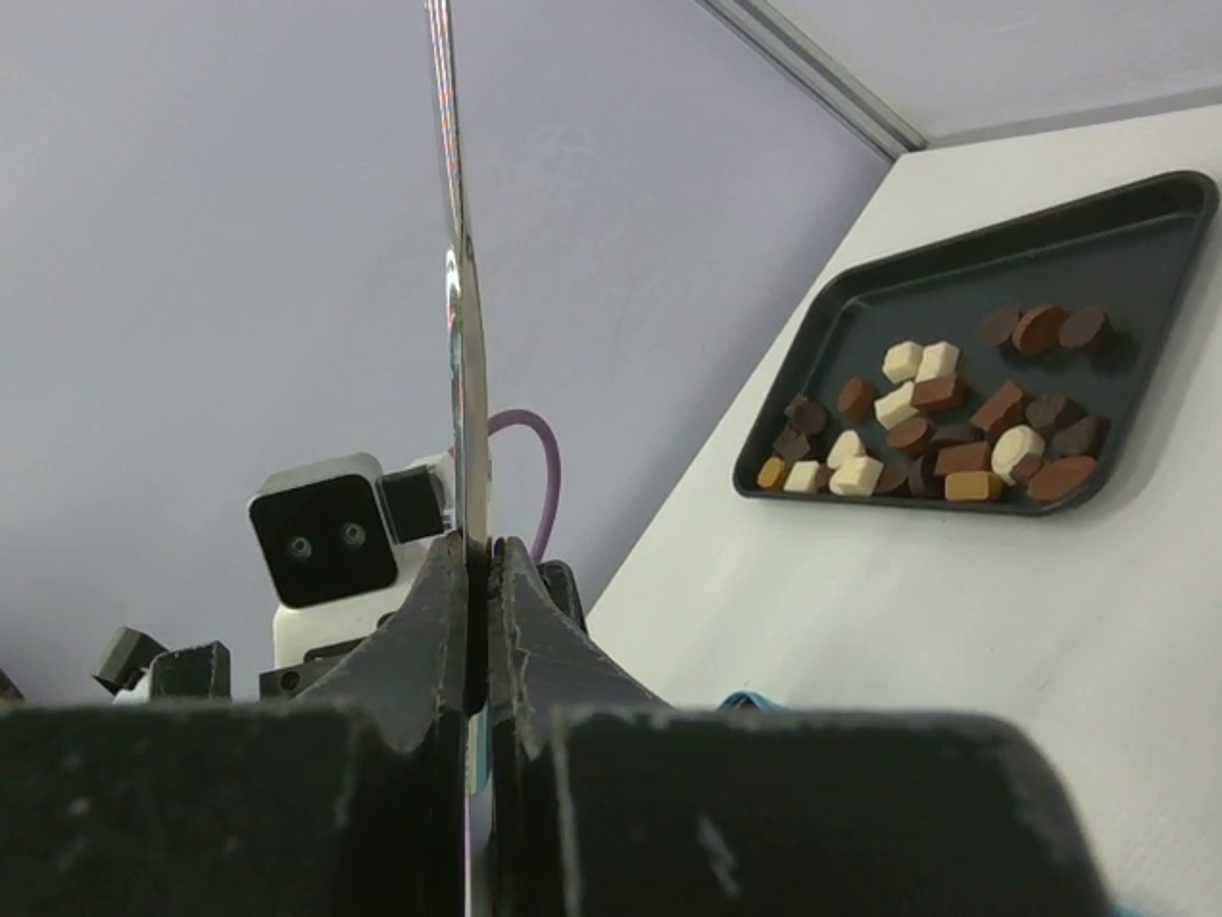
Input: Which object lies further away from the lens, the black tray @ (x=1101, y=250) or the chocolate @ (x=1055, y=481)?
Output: the black tray
